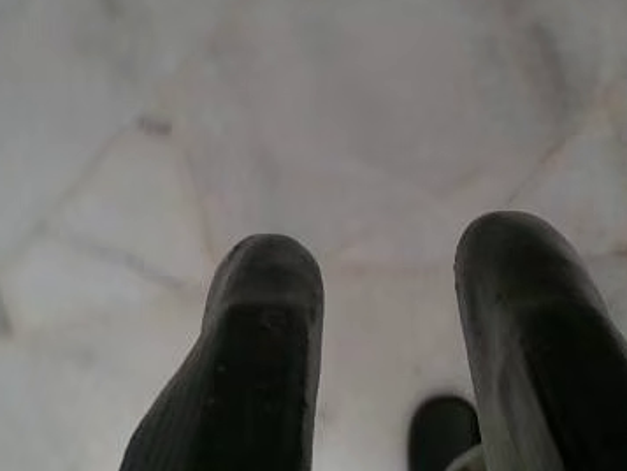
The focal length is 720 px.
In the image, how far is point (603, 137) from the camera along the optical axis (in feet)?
2.079

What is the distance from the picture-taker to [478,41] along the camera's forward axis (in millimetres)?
647

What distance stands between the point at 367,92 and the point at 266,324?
1.962 ft

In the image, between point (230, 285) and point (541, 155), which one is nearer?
point (230, 285)

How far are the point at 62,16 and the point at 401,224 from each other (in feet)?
1.236

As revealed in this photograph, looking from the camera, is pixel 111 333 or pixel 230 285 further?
pixel 111 333

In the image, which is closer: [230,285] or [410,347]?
[230,285]

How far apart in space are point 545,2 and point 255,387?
66.6cm

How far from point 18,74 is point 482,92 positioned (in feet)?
1.425

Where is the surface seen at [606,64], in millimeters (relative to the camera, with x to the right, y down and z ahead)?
(270, -157, 640)

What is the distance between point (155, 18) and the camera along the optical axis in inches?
26.55

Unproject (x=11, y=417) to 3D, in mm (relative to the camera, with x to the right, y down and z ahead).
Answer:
(-271, 163, 656)

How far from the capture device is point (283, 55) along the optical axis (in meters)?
0.661

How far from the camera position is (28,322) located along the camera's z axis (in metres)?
0.661

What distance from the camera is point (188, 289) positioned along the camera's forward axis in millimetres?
652

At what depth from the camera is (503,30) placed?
0.647m

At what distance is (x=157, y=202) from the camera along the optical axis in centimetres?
66.0

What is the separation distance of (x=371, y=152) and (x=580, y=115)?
193 mm

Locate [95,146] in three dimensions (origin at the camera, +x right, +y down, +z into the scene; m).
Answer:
(-0.201, -0.082, 0.669)

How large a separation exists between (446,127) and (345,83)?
0.333ft

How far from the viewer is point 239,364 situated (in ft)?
0.216
